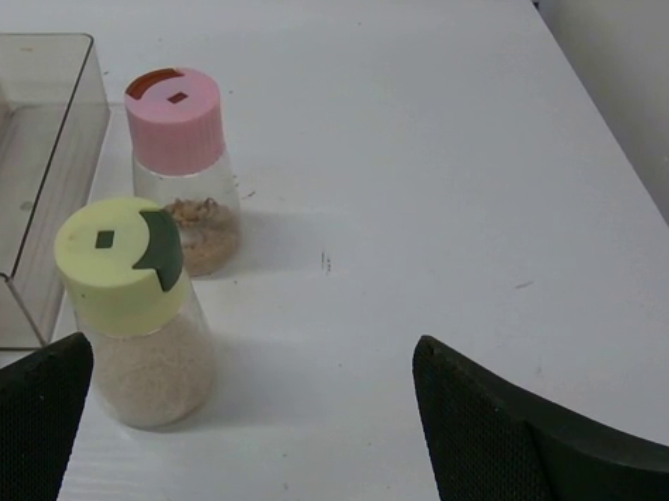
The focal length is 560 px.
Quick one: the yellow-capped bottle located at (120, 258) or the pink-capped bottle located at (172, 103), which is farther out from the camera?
pink-capped bottle
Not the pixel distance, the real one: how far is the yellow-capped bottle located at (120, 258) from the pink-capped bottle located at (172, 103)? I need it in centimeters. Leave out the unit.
9.6
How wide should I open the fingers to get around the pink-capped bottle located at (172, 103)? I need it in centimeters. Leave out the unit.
5.0
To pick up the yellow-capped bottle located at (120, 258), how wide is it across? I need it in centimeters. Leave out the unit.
4.7
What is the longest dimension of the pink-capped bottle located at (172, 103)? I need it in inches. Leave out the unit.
4.6
